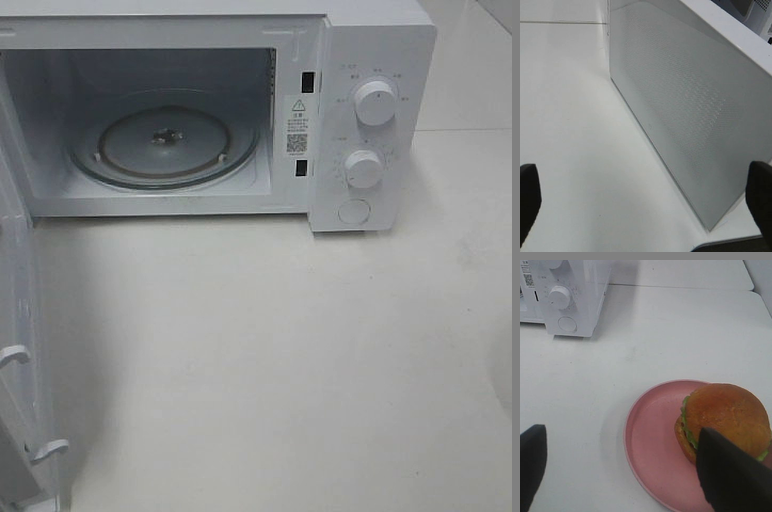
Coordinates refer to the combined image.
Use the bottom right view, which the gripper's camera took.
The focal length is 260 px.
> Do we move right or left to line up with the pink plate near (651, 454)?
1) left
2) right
2
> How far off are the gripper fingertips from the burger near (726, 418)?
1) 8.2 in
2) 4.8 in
1
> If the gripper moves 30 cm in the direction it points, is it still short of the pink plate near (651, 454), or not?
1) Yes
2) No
2
